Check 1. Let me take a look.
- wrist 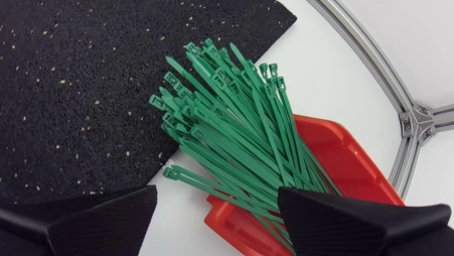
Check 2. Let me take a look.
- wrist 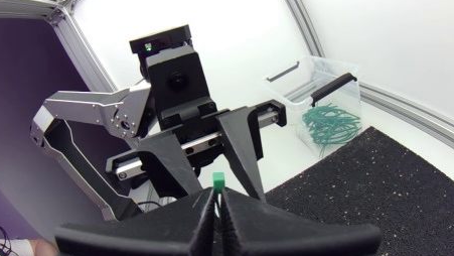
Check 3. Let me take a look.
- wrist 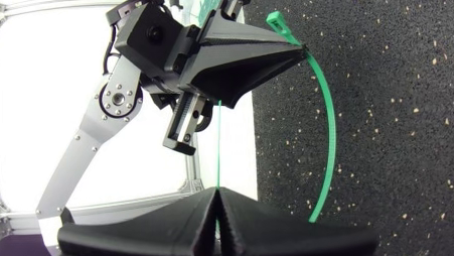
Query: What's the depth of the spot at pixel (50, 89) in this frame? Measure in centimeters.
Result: 57.2cm
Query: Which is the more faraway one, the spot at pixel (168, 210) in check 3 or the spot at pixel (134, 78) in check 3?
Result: the spot at pixel (134, 78) in check 3
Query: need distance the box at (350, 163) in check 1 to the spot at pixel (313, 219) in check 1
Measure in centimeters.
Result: 17.6cm
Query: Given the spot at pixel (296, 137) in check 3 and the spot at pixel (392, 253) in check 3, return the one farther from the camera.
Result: the spot at pixel (296, 137) in check 3
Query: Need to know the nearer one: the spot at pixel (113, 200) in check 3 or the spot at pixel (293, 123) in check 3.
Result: the spot at pixel (293, 123) in check 3
